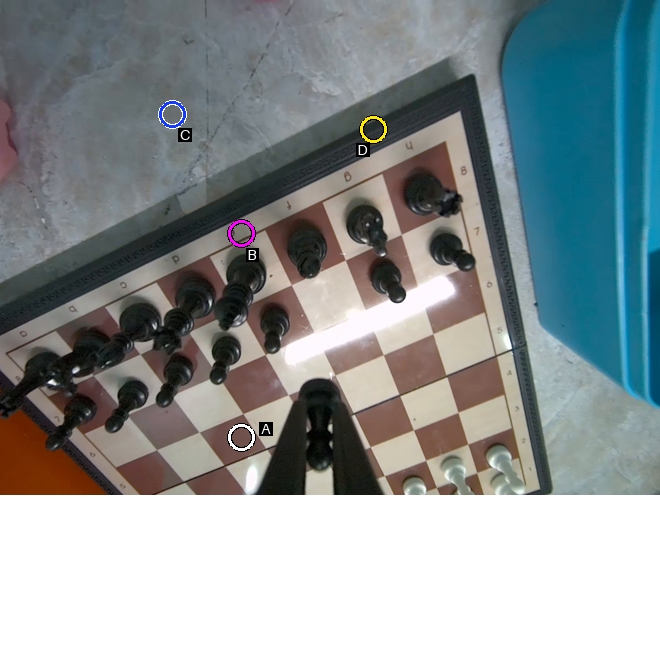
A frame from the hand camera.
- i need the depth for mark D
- approximately 13.0 cm
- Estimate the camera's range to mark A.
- approximately 17.4 cm
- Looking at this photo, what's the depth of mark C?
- approximately 13.1 cm
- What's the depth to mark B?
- approximately 13.6 cm
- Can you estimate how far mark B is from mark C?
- approximately 6.3 cm
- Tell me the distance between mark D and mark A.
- approximately 18.7 cm
